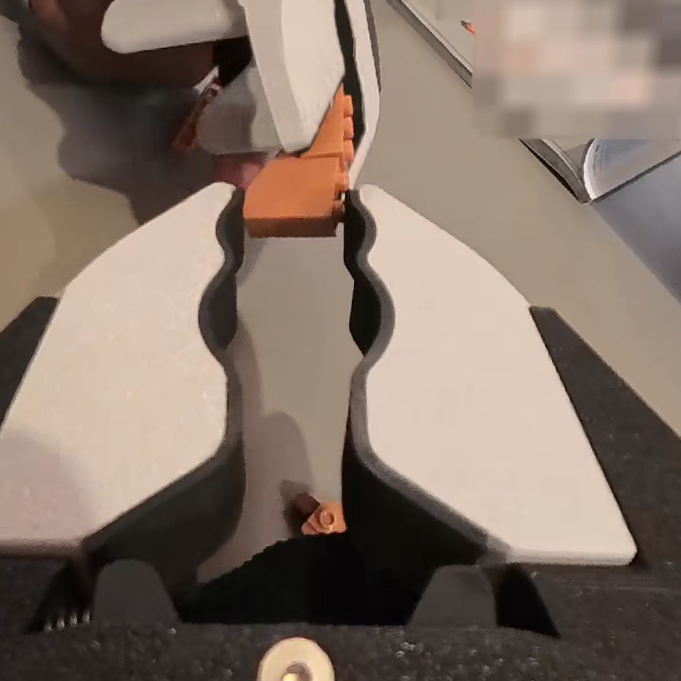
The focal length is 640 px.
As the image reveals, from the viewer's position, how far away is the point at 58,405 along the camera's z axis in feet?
0.253

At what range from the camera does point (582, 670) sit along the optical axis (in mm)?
58

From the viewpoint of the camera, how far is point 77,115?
0.223 metres

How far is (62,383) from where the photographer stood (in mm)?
80
